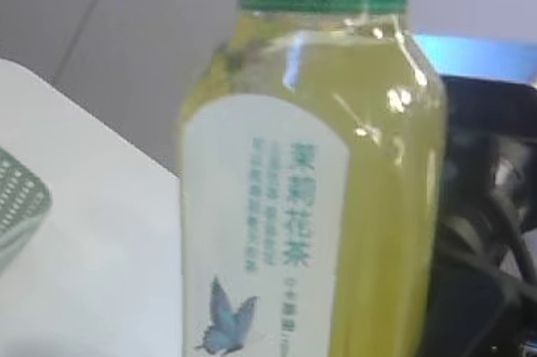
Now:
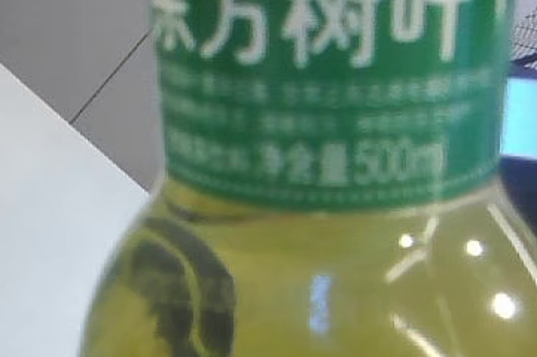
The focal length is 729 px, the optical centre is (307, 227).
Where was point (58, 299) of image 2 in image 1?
hidden
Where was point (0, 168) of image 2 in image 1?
[158, 237]
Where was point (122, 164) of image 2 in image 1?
hidden
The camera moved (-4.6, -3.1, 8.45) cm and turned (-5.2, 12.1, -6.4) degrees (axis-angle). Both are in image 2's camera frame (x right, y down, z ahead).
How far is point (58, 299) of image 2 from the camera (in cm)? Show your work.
Match in image 1: hidden, so can't triangulate
Depth by eye ≈ 52.5 cm
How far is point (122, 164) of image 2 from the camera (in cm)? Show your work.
Match in image 1: hidden, so can't triangulate
Depth by eye ≈ 126.4 cm
